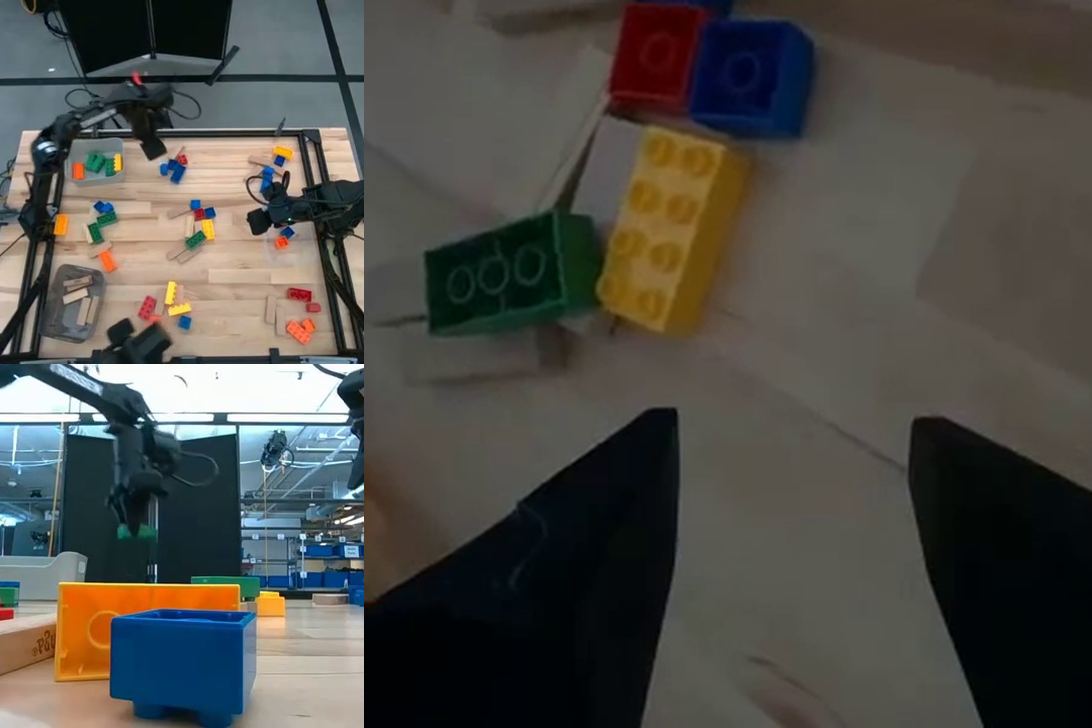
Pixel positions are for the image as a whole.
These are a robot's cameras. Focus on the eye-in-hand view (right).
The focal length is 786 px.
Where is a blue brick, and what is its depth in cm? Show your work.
Pixel: (753, 78)
Edge pixels: (692, 79), (813, 79)
Size in the image = 813 - 692 = 121 px
Physical size ≈ 3.8 cm
Depth = focal length * physical size / size in the image = 786 * 3.8 / 121 = 24.7 cm
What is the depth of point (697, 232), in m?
0.253
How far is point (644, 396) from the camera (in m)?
0.280
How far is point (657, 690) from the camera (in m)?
0.268
